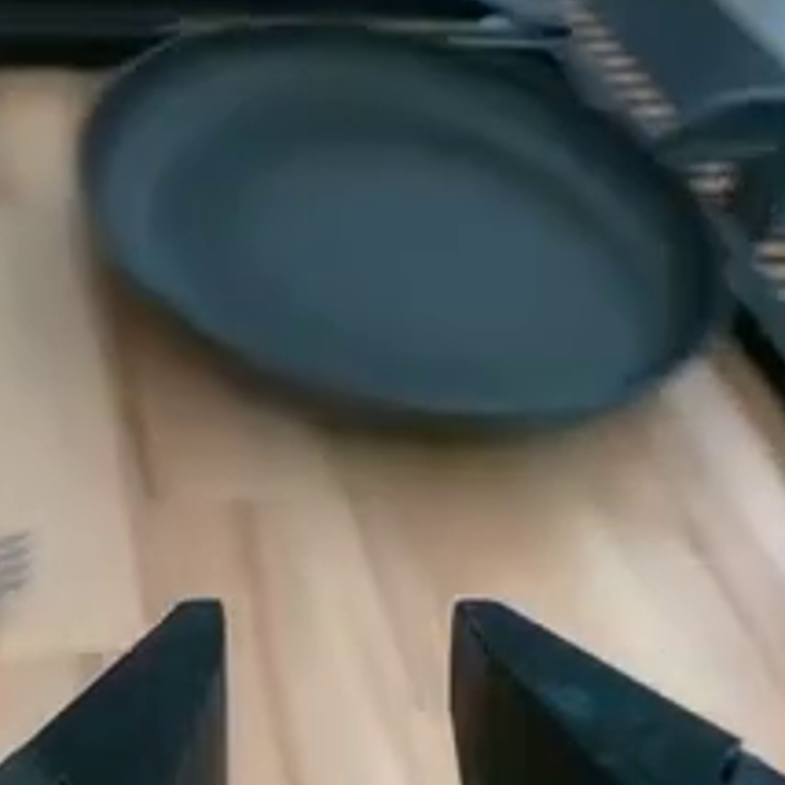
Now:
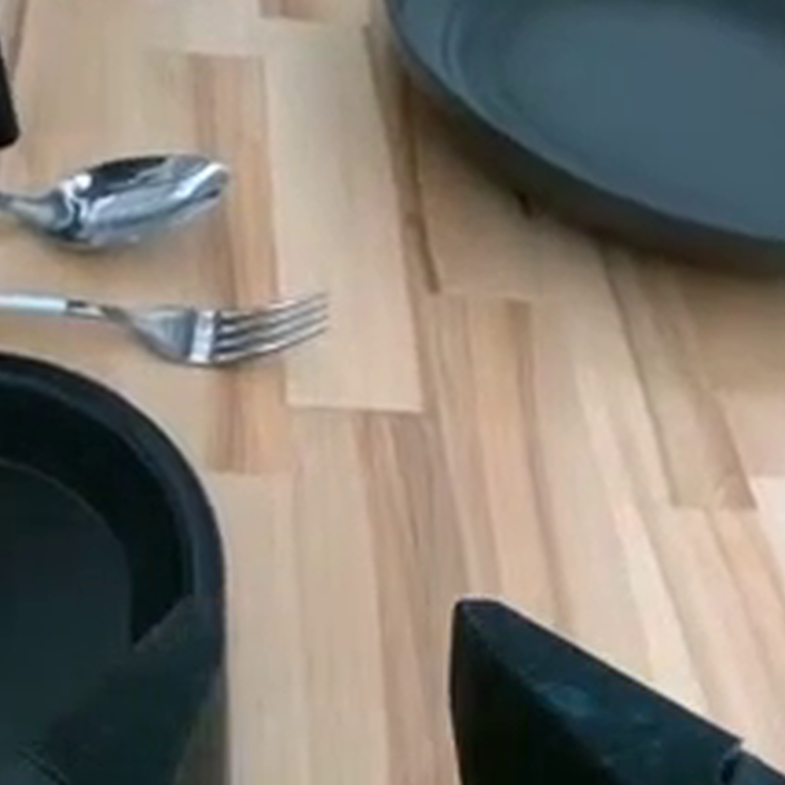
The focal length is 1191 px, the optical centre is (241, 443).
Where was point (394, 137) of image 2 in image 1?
[104, 332]
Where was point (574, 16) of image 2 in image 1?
[282, 179]
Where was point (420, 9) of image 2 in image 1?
[122, 191]
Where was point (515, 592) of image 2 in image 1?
out of view
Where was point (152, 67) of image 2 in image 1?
out of view
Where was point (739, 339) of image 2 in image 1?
[470, 512]
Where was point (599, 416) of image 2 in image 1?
[336, 622]
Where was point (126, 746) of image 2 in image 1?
on the gripper
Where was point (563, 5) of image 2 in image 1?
[270, 168]
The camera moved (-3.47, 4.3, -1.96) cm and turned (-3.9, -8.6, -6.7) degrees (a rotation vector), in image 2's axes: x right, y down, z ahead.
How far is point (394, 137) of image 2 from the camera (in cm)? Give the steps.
Same point in image 1: (104, 332)
Lens distortion: small
Corrected for the turn = (104, 332) rotated by (3.9, 8.6, 6.7) degrees = (301, 246)
Shift in y = 246 - 137 = 109 px
Pixels from centre = 246 - 443 = -197 px
Depth = (focal length × move down - pixels from centre × move ahead) / shift = (1191 × 4.3 - (-197) × (-1.96)) / 109 = (5121.3 - 386.12) / 109 = 4735.18 / 109 = 43.4 cm
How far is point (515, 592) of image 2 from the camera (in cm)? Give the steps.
Same point in image 1: out of view, so can't triangulate
Depth by eye ≈ 31.9 cm
